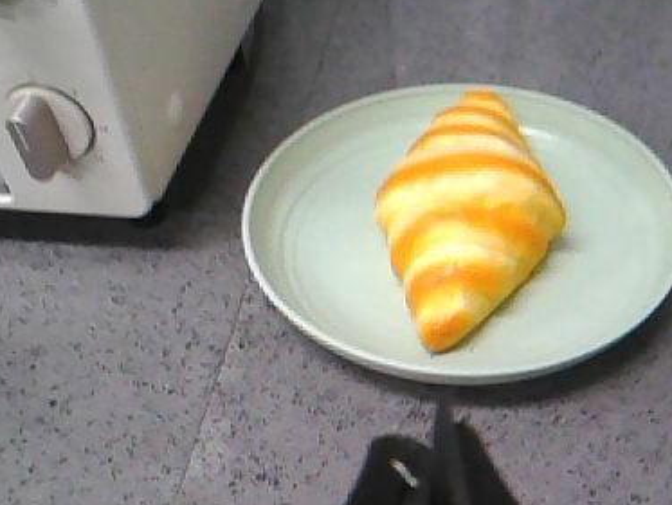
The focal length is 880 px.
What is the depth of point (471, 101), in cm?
43.7
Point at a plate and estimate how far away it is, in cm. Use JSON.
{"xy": [314, 238], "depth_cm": 41.4}
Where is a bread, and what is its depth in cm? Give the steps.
Location: (471, 211)
Opposite edges: (392, 258), (544, 172)
Apparent size = sqrt((544 - 392)**2 + (258 - 172)**2) = 175 px
Real size ~ 7.5 cm
Depth = focal length * real size / apparent size = 880 * 7.5 / 175 = 37.7 cm
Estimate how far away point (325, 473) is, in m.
0.33
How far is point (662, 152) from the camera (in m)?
0.47
